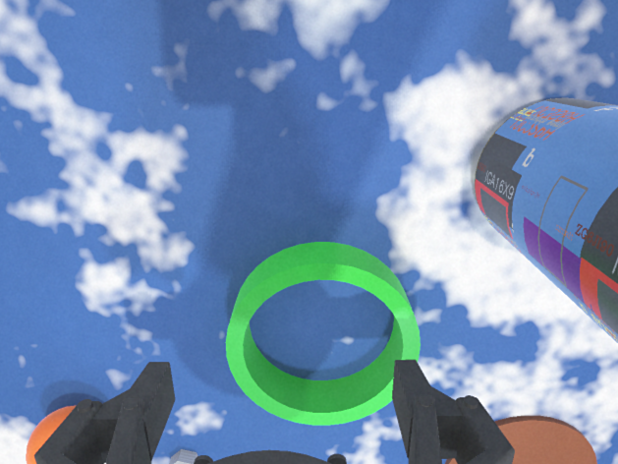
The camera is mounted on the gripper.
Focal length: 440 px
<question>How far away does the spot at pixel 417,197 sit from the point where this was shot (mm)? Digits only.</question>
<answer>206</answer>
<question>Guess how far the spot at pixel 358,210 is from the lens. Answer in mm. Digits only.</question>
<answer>209</answer>
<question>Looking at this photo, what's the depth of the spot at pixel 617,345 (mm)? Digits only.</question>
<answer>238</answer>
